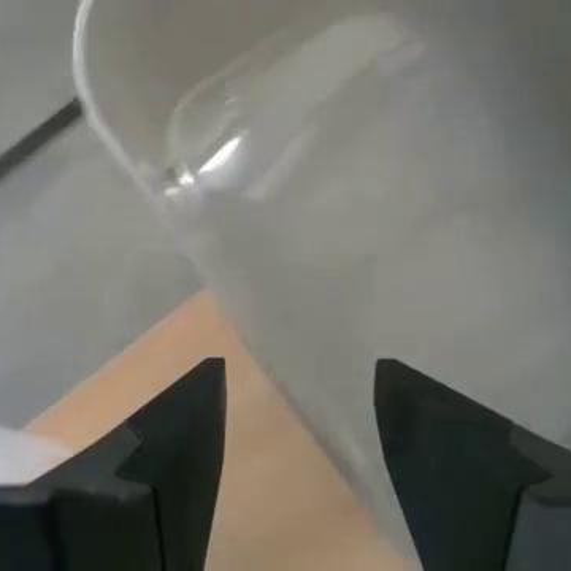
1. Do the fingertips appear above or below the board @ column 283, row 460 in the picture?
above
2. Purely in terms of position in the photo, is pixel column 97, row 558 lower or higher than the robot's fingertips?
lower
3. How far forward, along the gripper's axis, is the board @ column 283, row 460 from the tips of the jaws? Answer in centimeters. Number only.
10.3
